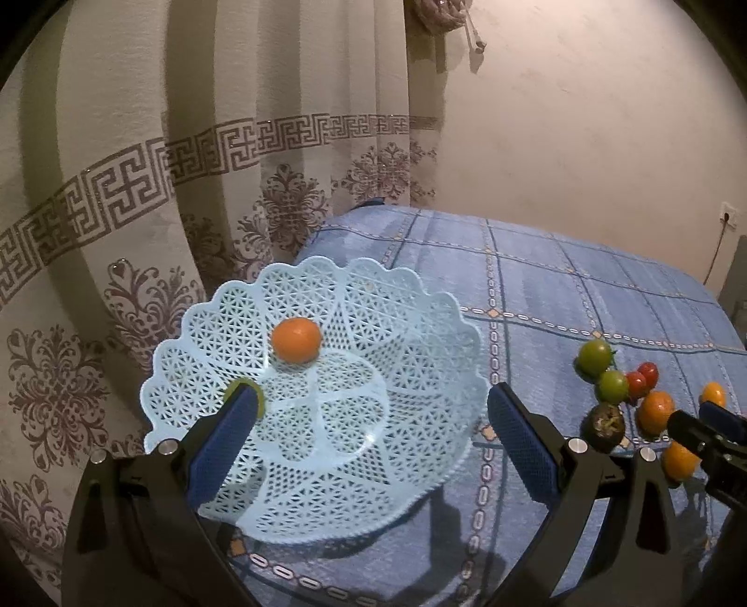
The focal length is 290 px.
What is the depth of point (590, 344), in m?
0.201
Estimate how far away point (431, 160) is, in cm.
97.2
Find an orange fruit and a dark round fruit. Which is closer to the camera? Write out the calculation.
Orange fruit: at (297, 338), depth ≈ 20.8 cm
Dark round fruit: at (602, 428), depth ≈ 14.3 cm
Comparison: 14.3 < 20.8
Answer: dark round fruit
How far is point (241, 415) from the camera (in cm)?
9.2
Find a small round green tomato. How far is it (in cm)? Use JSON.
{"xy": [613, 382], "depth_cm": 17.0}
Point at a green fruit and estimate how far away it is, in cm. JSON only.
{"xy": [595, 355], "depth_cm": 19.2}
